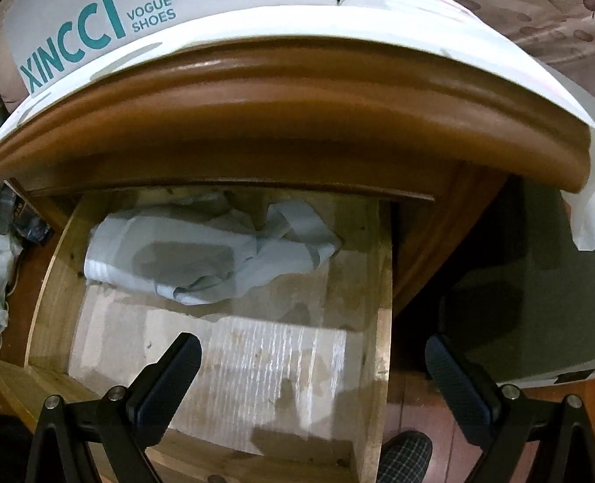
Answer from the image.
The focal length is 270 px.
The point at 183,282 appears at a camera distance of 21.6 cm.
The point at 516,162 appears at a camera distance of 5.8 cm.
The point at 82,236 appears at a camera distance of 26.6 cm.
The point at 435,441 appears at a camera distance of 34.6 cm.
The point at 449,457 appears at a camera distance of 32.2 cm.
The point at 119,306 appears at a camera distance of 26.0 cm.
